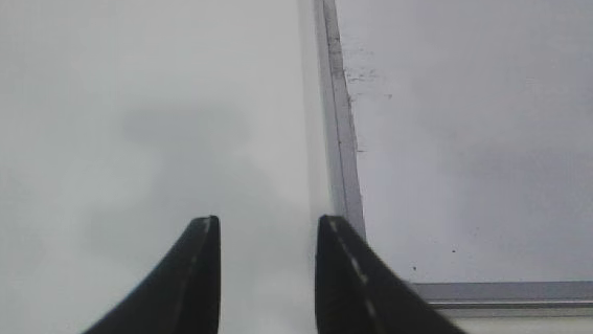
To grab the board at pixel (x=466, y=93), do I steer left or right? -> right
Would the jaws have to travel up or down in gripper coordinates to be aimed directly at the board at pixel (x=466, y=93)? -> down
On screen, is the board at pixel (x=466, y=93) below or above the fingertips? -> above
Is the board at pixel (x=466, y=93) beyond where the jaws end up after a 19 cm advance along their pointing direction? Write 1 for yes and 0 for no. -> 1
